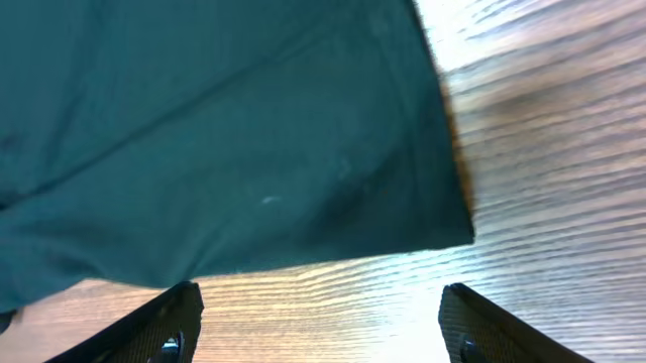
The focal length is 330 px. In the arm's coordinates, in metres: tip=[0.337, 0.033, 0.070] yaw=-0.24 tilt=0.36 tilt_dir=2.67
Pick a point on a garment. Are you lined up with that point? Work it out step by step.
Garment: pixel (225, 137)
Going straight down, the gripper lands at: (375, 200)
Gap right in the picture ≈ -0.087 m
Gap up in the picture ≈ 0.025 m
Picture right, in the arm's axes = (cos(yaw), sin(yaw)) = (cos(-0.24), sin(-0.24)) = (0.971, -0.238)
Picture up, in the arm's axes = (-sin(yaw), cos(yaw)) = (0.238, 0.971)
Move = gap right × picture right + gap up × picture up = -0.087 × (0.971, -0.238) + 0.025 × (0.238, 0.971) = (-0.079, 0.045) m
Goal = tip + move = (0.337, 0.033) + (-0.079, 0.045) = (0.258, 0.078) m
Length of the move = √((-0.079)² + 0.045²) = 0.091 m
Lined up (within 0.02 m)? 0.091 ≥ 0.02, so no
